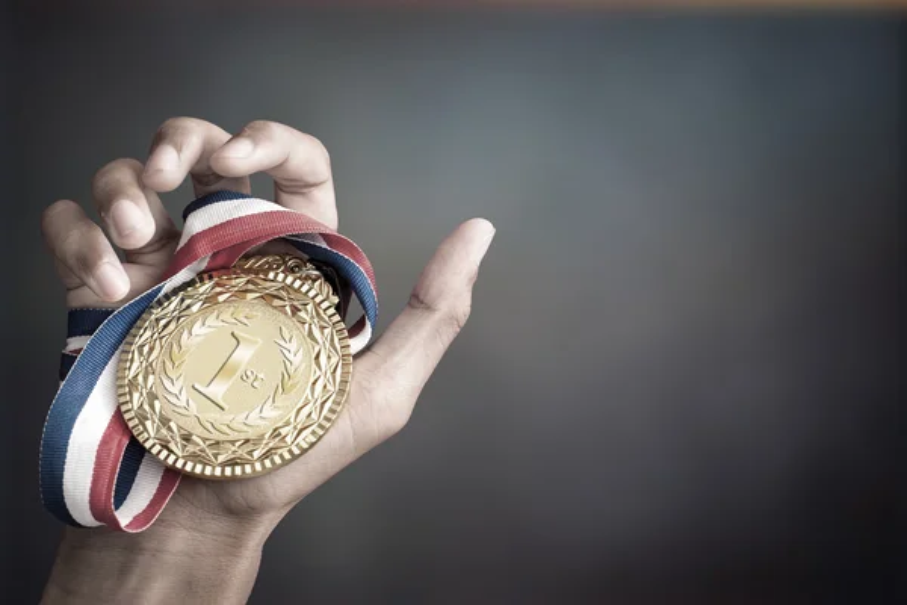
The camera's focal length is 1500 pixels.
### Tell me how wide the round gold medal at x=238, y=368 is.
The estimated width of the round gold medal at x=238, y=368 is 70 mm.

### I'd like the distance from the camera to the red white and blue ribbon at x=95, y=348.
The z-distance from the camera to the red white and blue ribbon at x=95, y=348 is 438 mm.

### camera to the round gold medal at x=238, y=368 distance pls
Looking through the camera, the round gold medal at x=238, y=368 is about 439 mm away.

